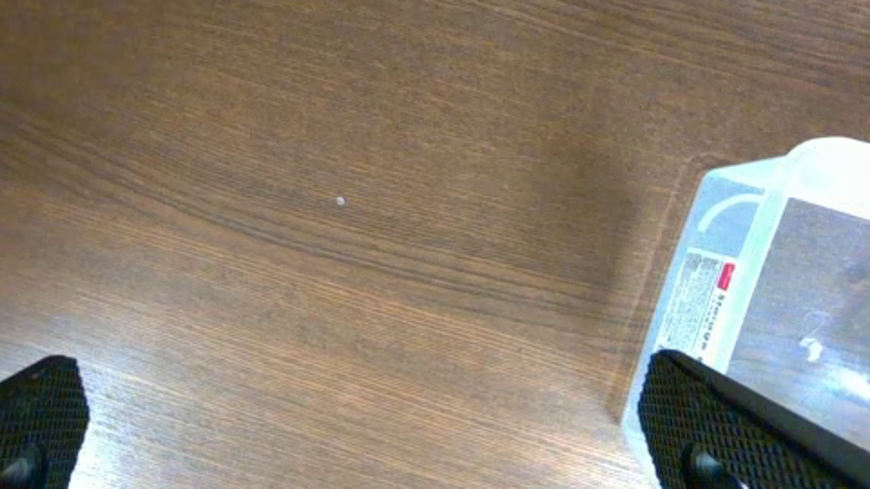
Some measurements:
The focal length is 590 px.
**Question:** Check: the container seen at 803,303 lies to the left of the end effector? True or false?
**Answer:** false

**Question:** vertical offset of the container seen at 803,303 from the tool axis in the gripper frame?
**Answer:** down: 0.134m

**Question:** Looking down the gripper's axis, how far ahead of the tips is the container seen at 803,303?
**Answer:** 0.190m

